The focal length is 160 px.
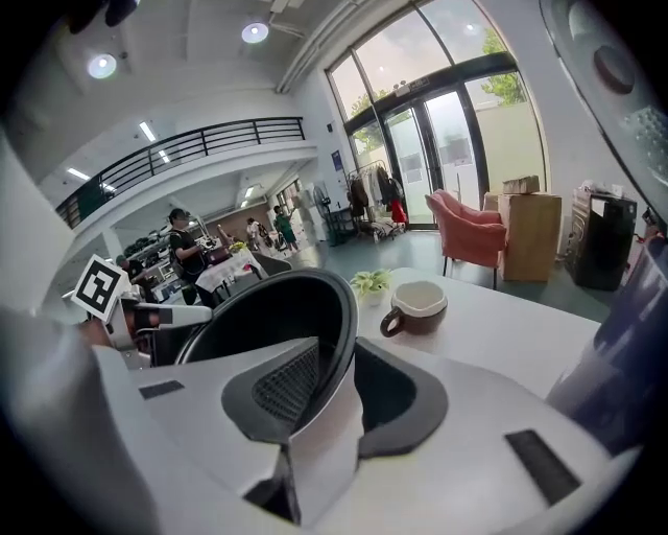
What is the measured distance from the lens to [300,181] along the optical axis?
4925mm

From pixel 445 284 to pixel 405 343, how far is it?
7.84 inches

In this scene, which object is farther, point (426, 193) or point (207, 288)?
point (426, 193)

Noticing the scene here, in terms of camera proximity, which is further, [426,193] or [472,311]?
[426,193]

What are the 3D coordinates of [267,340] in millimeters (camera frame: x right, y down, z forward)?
(-109, 127, 229)

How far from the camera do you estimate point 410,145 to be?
2.261 metres

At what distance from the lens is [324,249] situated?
365.4 cm

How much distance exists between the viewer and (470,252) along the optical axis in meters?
1.064

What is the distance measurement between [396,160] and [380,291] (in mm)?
3208

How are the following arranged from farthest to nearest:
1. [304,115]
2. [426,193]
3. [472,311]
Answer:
1. [304,115]
2. [426,193]
3. [472,311]

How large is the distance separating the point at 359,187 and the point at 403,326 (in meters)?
3.283

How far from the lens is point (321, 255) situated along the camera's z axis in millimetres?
3277

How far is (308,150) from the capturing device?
3.584m

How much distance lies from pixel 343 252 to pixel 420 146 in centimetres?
235.0

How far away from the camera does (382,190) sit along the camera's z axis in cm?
257.1

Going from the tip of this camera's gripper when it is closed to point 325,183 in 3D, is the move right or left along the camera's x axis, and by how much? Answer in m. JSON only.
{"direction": "left", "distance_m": 0.261}

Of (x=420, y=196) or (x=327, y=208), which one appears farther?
(x=327, y=208)

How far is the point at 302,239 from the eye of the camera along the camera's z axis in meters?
5.353

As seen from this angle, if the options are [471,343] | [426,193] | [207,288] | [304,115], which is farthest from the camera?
[304,115]

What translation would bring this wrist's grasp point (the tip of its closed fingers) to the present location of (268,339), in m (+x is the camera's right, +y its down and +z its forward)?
(-0.100, 0.072, 0.123)

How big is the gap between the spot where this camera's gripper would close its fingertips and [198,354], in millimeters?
190

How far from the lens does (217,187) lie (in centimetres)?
369.2

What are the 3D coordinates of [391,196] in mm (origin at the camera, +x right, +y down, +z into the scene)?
(1004, -1143, 2596)

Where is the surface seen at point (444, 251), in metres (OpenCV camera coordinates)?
(0.973, -0.093, 1.250)

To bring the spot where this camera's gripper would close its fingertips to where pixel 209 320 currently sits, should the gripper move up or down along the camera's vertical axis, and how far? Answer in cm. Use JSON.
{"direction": "down", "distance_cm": 2.8}

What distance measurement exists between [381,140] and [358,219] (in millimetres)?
1743

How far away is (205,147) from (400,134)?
3.955 meters
